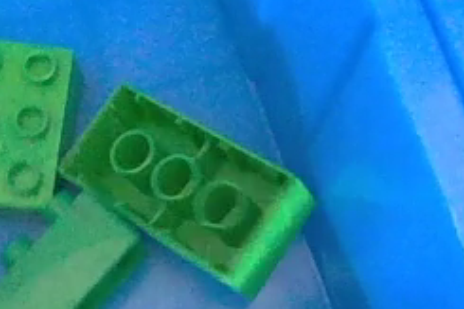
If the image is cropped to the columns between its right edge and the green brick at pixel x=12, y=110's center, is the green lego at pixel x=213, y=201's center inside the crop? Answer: Yes.
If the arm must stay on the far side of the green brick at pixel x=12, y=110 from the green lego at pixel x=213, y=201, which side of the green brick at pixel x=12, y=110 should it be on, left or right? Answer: Left.
